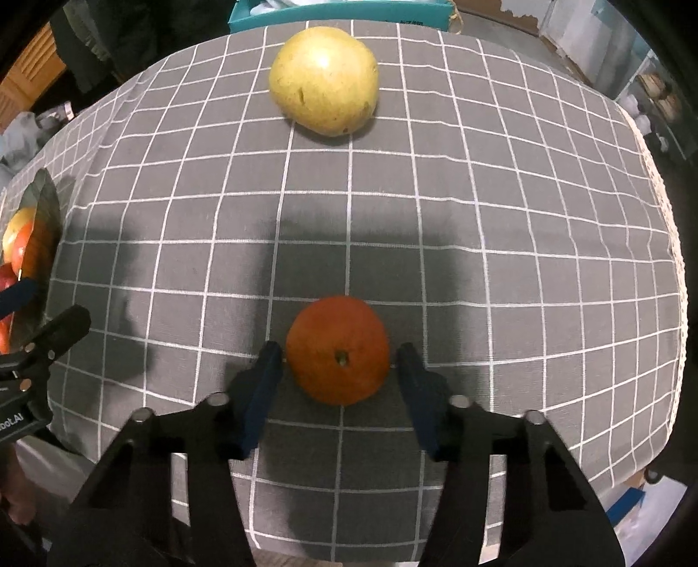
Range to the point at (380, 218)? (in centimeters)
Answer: 14.9 cm from the camera.
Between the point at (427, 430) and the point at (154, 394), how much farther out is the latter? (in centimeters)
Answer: The point at (154, 394) sits 5.4 cm further back.
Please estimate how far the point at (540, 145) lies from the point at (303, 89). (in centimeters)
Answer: approx 18.7 cm
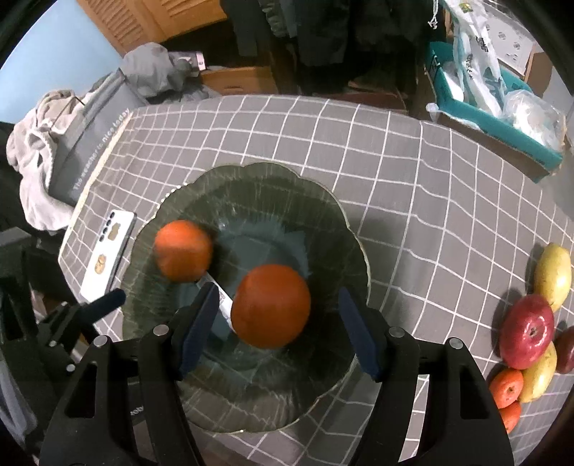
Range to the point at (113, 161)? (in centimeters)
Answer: 35.0 cm from the camera.
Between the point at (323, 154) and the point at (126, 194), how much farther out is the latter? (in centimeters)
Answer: The point at (126, 194) sits 8.7 cm further back.
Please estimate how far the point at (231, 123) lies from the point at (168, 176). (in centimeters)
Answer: approx 12.4 cm
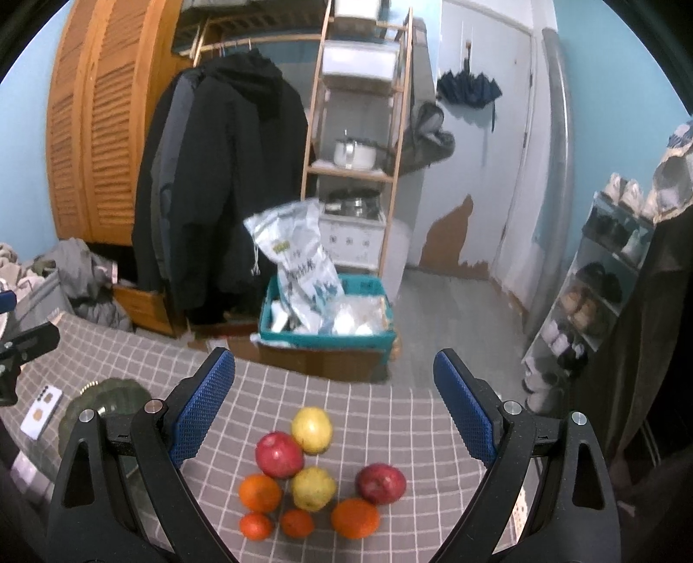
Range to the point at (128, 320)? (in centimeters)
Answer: 90.9 cm from the camera.
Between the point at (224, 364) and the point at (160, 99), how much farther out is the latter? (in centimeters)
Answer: The point at (160, 99) sits 44.5 cm further back.
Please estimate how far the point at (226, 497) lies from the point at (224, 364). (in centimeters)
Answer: approx 35.5 cm
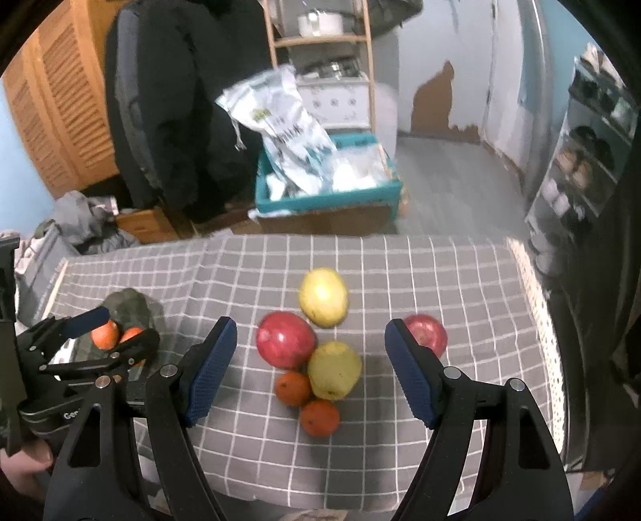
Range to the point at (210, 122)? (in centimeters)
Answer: 57.1 cm from the camera.
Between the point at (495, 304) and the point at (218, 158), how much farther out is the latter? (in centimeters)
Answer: The point at (218, 158) sits 34.1 cm further back.
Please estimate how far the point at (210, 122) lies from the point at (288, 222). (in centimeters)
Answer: approx 36.7 cm
